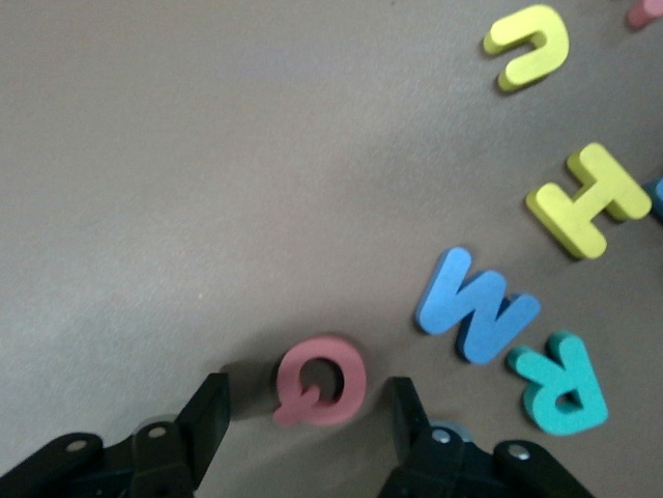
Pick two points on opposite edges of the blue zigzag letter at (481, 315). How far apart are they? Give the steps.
Actual size ≈ 3.6 cm
Edge pixels: (431, 281), (513, 337)
Size in the image = √((513 − 431)² + (337 − 281)²) = 99 px
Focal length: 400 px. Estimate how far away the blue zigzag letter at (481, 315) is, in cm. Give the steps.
Distance from the camera = focal length × actual size / size in the image = 400 × 3.6 / 99 = 14.5 cm
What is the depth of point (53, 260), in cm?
15.2
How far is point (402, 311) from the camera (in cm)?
15.0
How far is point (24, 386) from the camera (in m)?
0.155
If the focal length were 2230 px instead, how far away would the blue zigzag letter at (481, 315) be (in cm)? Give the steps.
Distance from the camera = focal length × actual size / size in the image = 2230 × 3.6 / 99 = 81.1 cm
